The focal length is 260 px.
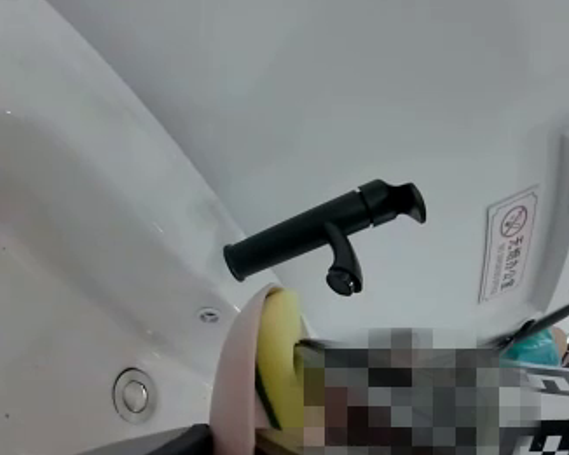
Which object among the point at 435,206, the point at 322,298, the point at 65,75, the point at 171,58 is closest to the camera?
the point at 65,75

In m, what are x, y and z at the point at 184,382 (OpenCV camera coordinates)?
(-0.122, 0.194, 0.276)

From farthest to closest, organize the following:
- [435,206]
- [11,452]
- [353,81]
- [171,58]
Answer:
[435,206] → [353,81] → [171,58] → [11,452]

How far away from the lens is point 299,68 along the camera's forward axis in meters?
0.288

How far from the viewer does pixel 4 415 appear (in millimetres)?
86

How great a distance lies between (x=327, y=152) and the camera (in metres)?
0.342

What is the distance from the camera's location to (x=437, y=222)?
0.420 metres

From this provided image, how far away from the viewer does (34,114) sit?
12.7 centimetres

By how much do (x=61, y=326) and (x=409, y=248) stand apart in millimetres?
488

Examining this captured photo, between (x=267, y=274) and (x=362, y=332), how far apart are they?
0.300 m

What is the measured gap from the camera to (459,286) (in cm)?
50.6

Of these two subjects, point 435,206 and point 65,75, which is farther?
point 435,206

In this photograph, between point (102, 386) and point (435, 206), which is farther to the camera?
point (435, 206)

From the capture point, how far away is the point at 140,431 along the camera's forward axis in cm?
19.2

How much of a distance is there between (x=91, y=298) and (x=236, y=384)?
0.676 feet

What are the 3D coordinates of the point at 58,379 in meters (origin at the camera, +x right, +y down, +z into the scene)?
(-0.186, 0.118, 0.141)

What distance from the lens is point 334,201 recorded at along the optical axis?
0.895 feet

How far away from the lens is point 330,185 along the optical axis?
0.365 metres

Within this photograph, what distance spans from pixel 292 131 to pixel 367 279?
28.2cm

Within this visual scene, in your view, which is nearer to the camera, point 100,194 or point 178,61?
point 100,194

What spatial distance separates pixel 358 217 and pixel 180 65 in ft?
0.786

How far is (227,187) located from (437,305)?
1.591ft

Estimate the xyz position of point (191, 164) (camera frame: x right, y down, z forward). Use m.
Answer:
(-0.100, -0.073, 0.285)
